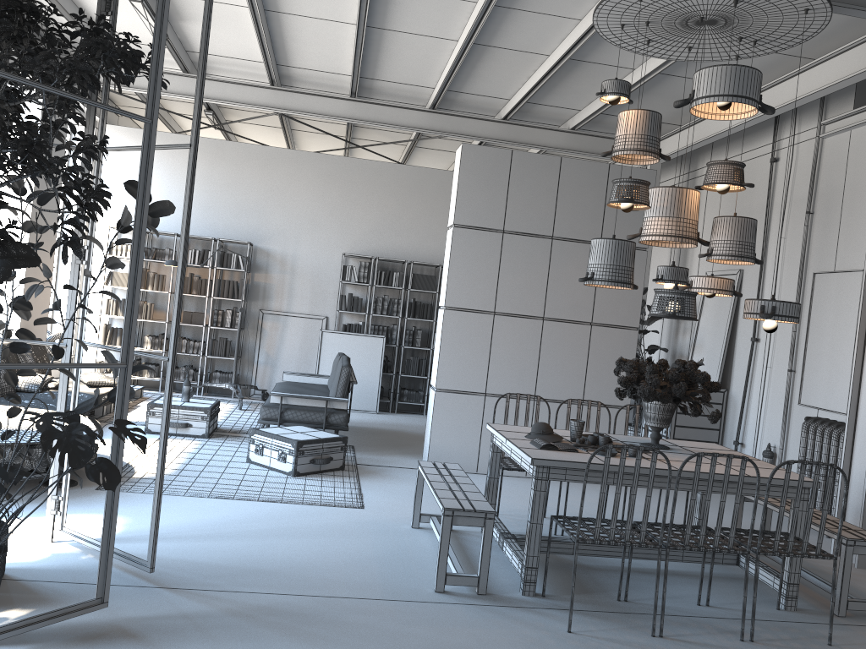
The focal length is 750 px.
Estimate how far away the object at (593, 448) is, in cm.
483.1
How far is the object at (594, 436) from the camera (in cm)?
514.0
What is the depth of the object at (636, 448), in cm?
498.7
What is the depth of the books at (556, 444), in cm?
466.2
